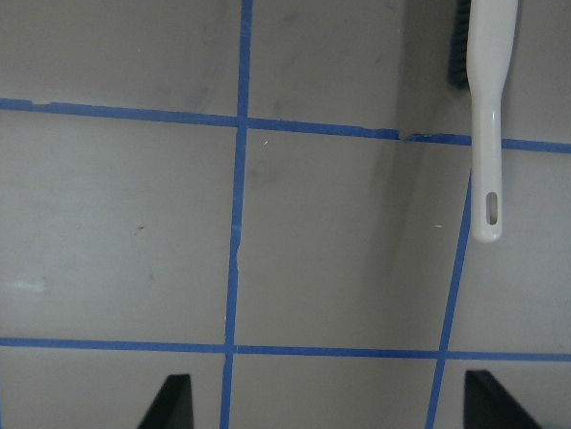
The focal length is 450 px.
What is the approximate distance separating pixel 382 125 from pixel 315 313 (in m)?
0.205

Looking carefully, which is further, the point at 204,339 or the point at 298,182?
the point at 204,339

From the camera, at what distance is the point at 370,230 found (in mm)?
456

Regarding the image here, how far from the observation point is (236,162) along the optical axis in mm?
432

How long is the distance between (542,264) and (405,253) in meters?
0.154

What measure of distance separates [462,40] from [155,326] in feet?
1.351

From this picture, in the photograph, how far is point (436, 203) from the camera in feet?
1.493

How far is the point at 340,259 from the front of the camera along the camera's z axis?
1.511 ft

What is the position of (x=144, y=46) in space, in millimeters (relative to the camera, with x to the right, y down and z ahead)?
(-125, -150, 403)

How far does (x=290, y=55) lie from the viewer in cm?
41.3

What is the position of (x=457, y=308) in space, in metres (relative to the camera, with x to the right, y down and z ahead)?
(0.188, 0.103, 0.483)

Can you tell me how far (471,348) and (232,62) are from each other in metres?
0.395

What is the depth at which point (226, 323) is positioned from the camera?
46.8cm

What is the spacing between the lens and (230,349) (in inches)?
18.68

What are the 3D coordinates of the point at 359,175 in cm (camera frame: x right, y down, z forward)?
(7.3, -3.8, 44.3)

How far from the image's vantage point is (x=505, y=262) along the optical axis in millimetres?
475

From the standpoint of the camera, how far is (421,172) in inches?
17.58

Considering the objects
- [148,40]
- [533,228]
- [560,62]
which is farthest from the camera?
[533,228]

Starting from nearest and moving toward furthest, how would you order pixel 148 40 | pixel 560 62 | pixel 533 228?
pixel 148 40
pixel 560 62
pixel 533 228

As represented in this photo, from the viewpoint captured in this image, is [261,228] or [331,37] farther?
[261,228]

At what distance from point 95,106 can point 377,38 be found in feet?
0.874

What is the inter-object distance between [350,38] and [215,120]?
146 mm
